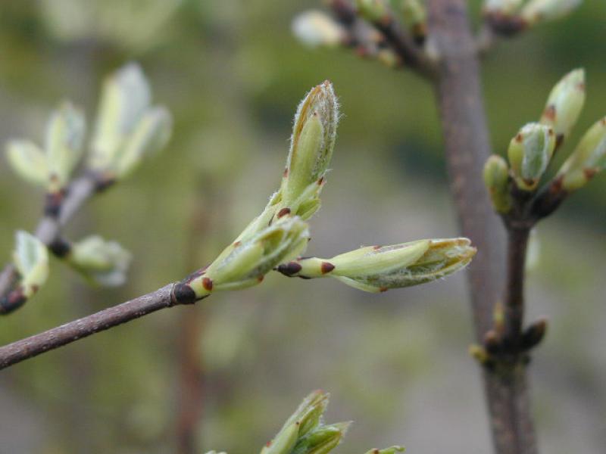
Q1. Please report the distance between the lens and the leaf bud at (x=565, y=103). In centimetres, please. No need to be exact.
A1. 15

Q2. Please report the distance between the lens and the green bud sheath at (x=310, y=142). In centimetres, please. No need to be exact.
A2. 13

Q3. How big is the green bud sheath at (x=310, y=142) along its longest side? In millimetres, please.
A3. 15

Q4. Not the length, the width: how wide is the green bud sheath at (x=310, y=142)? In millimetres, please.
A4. 5

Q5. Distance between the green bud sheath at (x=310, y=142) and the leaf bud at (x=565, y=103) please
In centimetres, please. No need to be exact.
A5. 5

